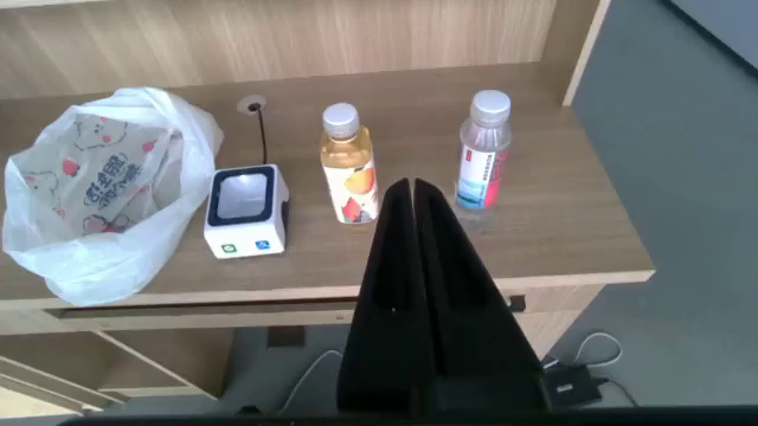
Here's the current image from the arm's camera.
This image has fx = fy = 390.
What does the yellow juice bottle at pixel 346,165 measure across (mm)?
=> 60 millimetres
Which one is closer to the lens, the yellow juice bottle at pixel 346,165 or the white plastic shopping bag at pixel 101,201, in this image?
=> the yellow juice bottle
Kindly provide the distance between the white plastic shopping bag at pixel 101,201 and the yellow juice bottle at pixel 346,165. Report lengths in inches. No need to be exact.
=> 17 inches
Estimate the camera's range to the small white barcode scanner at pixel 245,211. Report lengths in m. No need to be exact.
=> 0.50 metres
